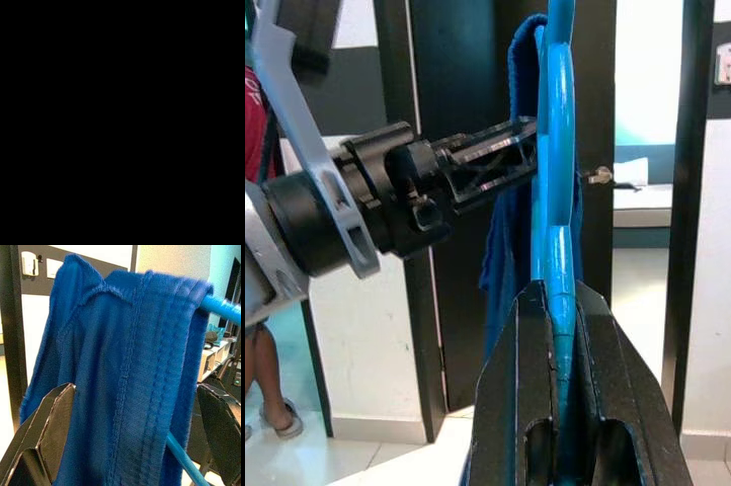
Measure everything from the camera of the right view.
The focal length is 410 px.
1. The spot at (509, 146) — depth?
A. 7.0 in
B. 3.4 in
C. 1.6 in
A
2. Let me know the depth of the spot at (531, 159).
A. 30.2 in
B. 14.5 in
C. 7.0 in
C
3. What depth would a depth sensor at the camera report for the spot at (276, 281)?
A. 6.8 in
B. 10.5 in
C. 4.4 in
A
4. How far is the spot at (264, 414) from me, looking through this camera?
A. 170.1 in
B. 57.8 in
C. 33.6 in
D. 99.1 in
B
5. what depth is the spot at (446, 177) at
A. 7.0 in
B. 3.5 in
A
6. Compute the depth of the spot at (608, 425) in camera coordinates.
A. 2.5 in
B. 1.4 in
A
